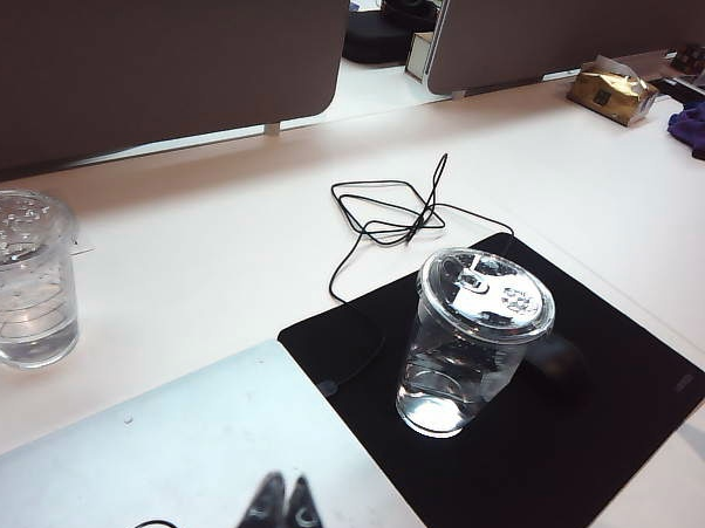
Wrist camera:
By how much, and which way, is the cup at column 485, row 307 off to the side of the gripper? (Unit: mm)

104 mm right.

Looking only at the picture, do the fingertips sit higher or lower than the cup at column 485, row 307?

Lower.

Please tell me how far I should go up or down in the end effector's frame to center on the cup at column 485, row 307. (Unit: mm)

108 mm down.

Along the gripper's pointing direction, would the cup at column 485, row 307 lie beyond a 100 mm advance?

Yes.

